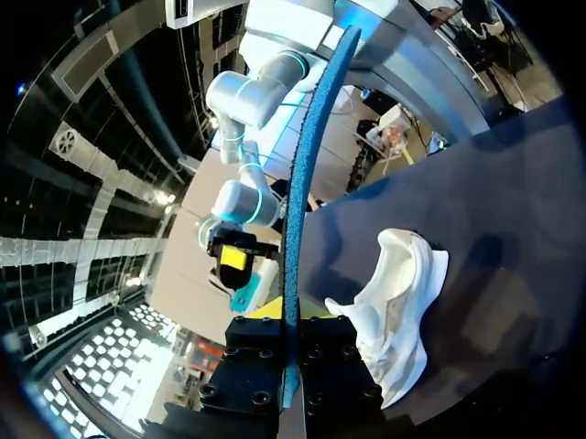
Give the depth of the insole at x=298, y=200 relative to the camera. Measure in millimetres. Estimated at 71 millimetres.
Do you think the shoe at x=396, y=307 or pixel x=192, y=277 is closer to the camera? The shoe at x=396, y=307 sits closer.
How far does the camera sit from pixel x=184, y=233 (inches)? Maybe 82.4 inches.
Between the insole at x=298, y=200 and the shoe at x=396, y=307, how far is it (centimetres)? About 19.4 centimetres apart.
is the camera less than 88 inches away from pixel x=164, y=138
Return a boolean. false
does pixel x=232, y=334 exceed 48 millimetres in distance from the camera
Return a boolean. true
